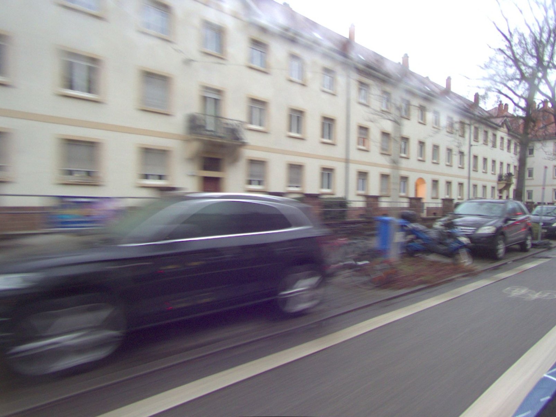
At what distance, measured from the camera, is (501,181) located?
40598mm

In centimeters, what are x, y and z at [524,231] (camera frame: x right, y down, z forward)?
(809, 73, 1134)

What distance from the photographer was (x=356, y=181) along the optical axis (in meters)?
23.0

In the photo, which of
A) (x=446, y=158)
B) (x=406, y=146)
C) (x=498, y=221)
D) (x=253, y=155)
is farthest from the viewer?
(x=446, y=158)

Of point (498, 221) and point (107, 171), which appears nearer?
point (498, 221)

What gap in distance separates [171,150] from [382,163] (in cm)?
1578

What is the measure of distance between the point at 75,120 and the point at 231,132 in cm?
639

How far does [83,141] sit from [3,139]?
2320 millimetres

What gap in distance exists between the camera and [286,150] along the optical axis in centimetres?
1895

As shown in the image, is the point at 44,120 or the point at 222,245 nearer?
the point at 222,245

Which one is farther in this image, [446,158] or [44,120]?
[446,158]

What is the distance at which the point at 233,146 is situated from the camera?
16493mm

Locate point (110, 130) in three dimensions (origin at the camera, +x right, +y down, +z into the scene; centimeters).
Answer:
(-641, -287, 1317)

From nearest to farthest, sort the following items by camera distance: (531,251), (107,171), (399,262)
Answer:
(399,262), (531,251), (107,171)

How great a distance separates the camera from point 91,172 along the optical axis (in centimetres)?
1281

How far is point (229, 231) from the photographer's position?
4137mm

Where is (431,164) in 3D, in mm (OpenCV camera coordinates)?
(13290, -3675, 29785)

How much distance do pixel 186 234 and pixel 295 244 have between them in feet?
5.01

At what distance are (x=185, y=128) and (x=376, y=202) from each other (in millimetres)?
8727

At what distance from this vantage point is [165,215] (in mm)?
3793

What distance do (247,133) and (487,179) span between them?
32095mm

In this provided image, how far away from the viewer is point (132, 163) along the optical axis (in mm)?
13740

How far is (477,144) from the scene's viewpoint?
36.1 meters
